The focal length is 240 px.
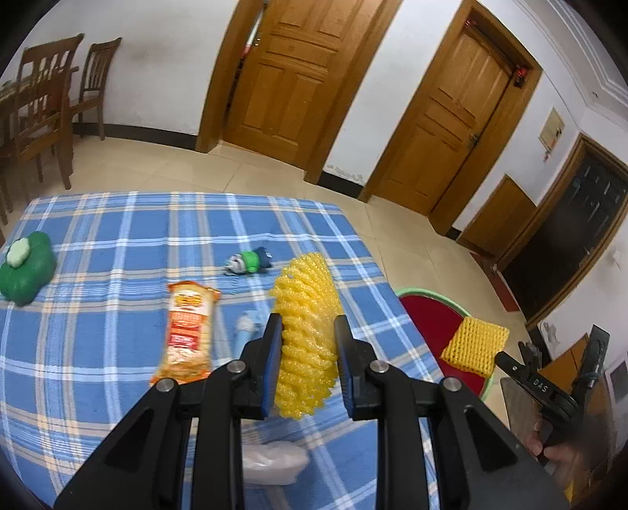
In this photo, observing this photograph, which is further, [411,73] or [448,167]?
[448,167]

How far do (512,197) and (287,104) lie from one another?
2.223 meters

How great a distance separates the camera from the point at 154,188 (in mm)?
1133

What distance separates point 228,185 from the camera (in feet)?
4.530

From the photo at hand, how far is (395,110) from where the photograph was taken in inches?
53.58

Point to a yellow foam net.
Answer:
(306, 298)

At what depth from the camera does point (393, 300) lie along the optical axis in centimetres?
30.8

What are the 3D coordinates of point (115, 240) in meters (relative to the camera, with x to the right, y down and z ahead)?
(-0.227, -0.022, 0.211)

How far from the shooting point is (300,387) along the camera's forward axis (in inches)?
3.70

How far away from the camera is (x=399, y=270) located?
4.532 feet

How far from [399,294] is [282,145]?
1771mm

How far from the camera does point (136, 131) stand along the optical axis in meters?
1.368

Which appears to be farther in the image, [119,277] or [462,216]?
[462,216]

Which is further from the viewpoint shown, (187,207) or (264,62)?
(264,62)

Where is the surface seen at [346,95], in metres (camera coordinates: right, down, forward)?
(0.234, -1.088, 1.320)

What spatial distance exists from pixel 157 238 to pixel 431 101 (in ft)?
6.783

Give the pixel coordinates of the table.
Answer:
[98, 243]

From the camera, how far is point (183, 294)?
185 millimetres

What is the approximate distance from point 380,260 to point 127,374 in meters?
1.369
